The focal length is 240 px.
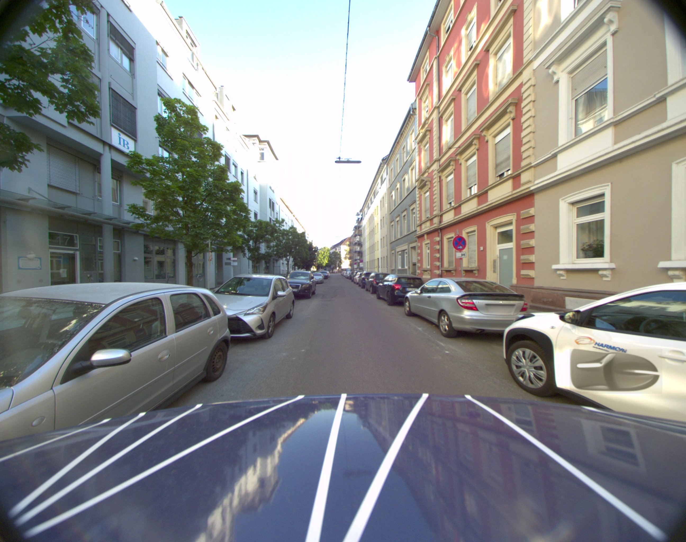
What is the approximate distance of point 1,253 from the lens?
7.18m

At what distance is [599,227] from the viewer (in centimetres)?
694

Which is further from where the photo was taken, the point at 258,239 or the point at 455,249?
the point at 258,239

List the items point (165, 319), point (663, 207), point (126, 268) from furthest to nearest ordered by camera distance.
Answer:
point (126, 268) > point (663, 207) > point (165, 319)

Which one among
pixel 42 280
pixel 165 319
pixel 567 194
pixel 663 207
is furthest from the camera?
pixel 42 280

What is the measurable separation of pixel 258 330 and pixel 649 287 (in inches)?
337

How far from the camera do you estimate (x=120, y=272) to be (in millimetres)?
11205

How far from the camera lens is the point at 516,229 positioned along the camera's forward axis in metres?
8.98

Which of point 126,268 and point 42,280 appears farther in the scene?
point 126,268

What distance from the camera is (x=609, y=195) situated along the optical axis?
5979 millimetres

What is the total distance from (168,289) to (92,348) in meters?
15.1

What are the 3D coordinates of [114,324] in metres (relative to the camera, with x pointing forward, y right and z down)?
(2.14, -2.03, 0.45)

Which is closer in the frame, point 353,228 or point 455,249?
point 455,249

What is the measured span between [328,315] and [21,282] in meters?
9.79

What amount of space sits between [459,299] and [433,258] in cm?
1169

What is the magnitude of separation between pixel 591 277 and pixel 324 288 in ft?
61.4

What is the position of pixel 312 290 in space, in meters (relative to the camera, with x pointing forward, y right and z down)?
(15.26, -2.02, 1.09)

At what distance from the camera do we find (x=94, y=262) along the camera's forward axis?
10.1m

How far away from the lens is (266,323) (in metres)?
5.64

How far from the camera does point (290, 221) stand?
53.0 meters

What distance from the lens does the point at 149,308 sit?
2.58 m

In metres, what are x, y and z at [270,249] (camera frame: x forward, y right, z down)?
(29.49, -8.99, -2.96)

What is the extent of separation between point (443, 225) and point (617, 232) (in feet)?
29.6
